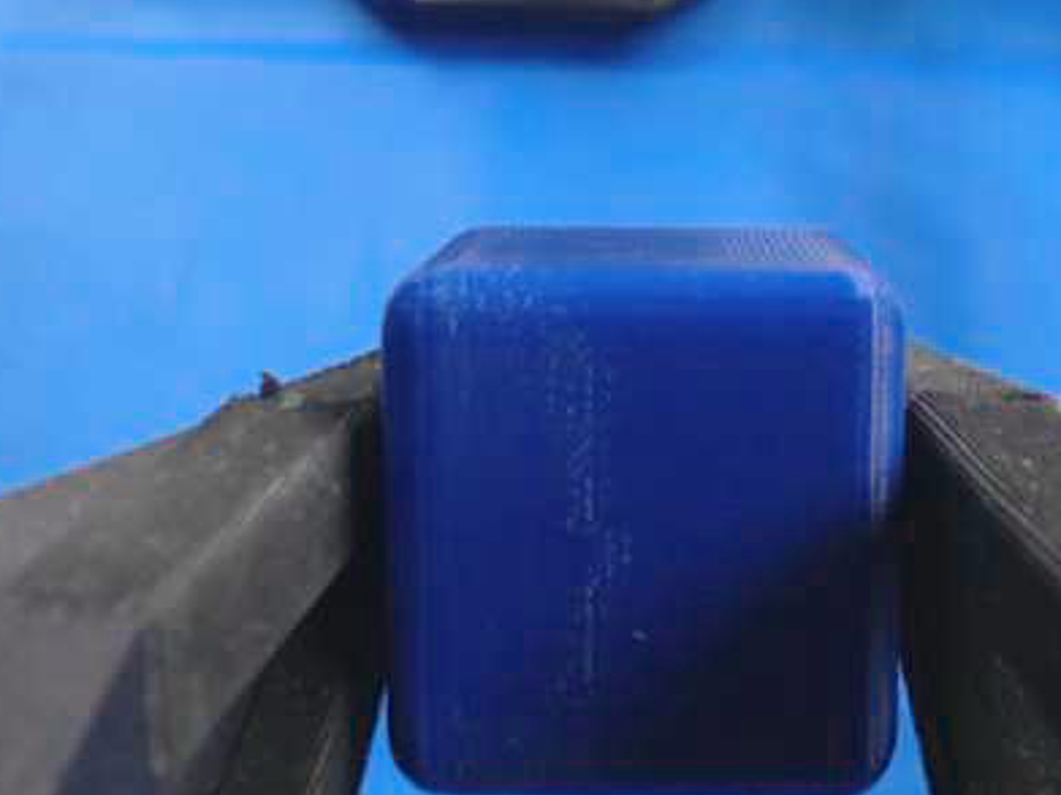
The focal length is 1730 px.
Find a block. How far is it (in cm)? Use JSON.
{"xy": [647, 514], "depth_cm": 12.8}
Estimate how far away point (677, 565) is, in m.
0.13
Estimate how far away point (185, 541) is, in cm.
10.5
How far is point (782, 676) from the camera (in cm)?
12.9
